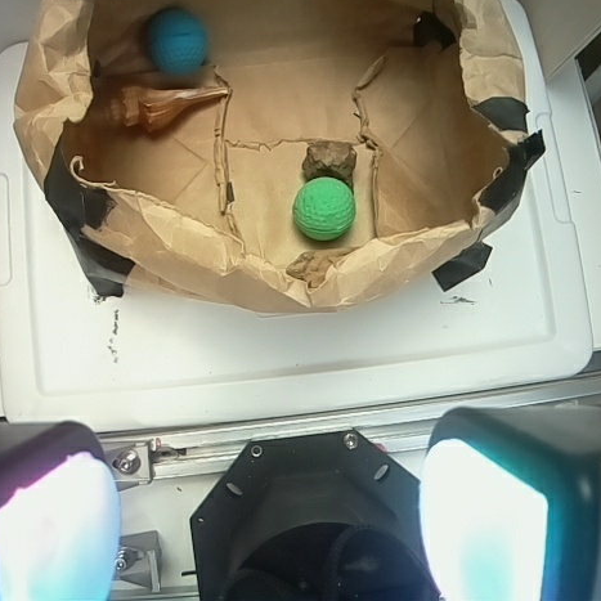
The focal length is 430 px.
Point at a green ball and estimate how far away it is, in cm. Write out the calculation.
Pixel: (323, 209)
Endpoints: (324, 176), (324, 241)
Apparent size = 241 - 176 = 65 px
Physical size ≈ 4.2 cm
Depth = focal length · physical size / apparent size = 430 · 4.2 / 65 = 27.8 cm
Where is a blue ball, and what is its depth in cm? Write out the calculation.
Pixel: (176, 40)
Endpoints: (146, 41), (207, 41)
Apparent size = 207 - 146 = 61 px
Physical size ≈ 4.2 cm
Depth = focal length · physical size / apparent size = 430 · 4.2 / 61 = 29.6 cm
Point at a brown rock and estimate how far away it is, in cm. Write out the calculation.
Pixel: (328, 160)
Endpoints: (304, 159), (356, 165)
Apparent size = √((356 - 304)² + (165 - 159)²) = 52 px
Physical size ≈ 3.6 cm
Depth = focal length · physical size / apparent size = 430 · 3.6 / 52 = 29.8 cm
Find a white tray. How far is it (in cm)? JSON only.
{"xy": [288, 344], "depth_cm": 29.6}
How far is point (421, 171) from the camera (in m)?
0.303
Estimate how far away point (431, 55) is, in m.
0.300
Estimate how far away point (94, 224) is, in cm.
18.8
